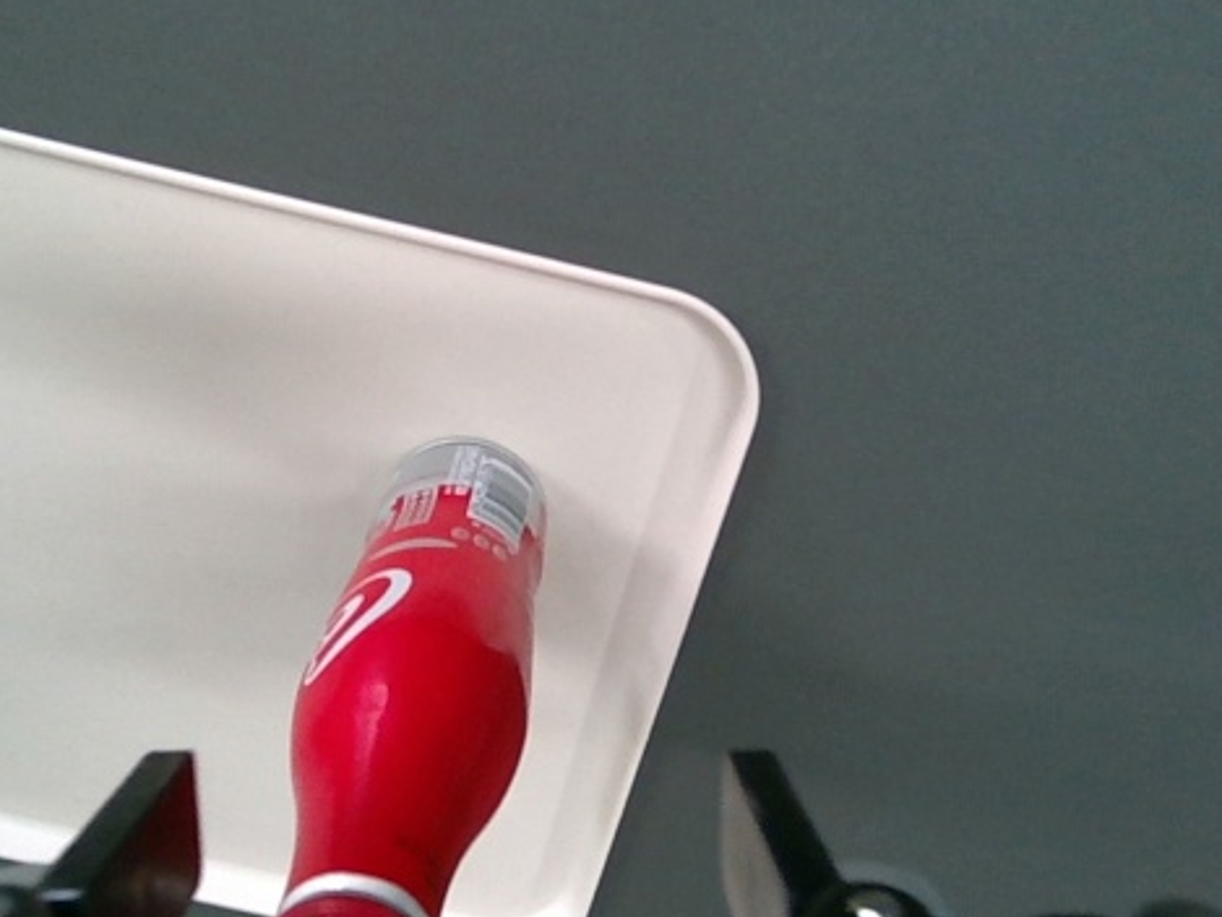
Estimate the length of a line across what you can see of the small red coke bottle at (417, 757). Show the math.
True span ≈ 4.1 cm
Endpoints: (292, 736), (513, 773)
Span in the image = sqrt((513 - 292)^2 + (773 - 736)^2) = 224 px
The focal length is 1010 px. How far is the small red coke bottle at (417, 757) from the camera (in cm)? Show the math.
Distance = focal length * true span / span in the image = 1010 * 4.1 / 224 = 18.5 cm
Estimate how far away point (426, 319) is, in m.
0.295
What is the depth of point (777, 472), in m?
0.310
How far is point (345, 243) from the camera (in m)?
0.288
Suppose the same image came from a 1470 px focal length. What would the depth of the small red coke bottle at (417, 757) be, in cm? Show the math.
Distance = focal length * true span / span in the image = 1470 * 4.1 / 224 = 26.9 cm
